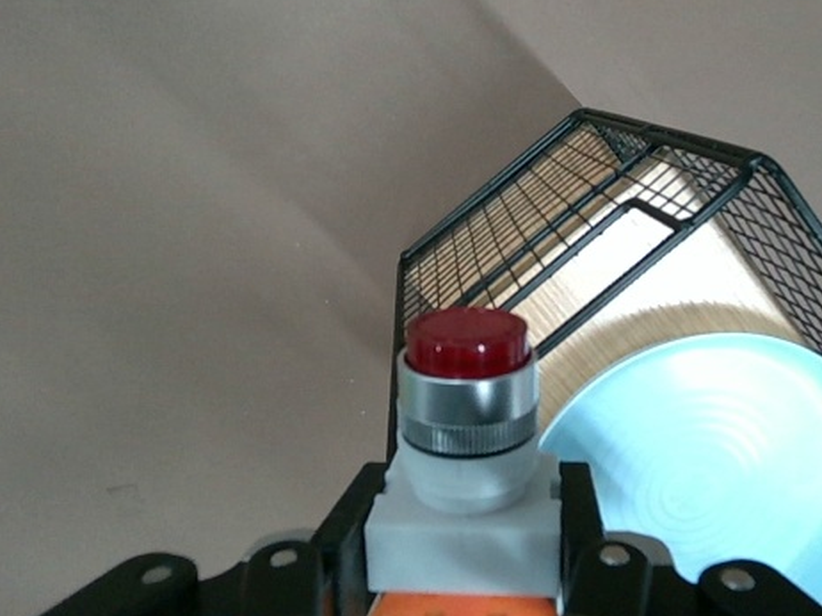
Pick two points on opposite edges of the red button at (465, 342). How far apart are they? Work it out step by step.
Physical size ≈ 2.5 cm
Edge pixels: (406, 342), (529, 342)
Size in pixels = 529 − 406 = 123 px
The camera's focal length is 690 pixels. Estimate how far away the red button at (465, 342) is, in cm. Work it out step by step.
Depth = focal length × physical size ÷ size in pixels = 690 × 2.5 ÷ 123 = 14.0 cm
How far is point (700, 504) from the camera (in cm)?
34.7
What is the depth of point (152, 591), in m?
0.104
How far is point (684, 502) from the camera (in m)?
0.346
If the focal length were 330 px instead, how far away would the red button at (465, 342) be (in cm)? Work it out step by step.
Depth = focal length × physical size ÷ size in pixels = 330 × 2.5 ÷ 123 = 6.7 cm
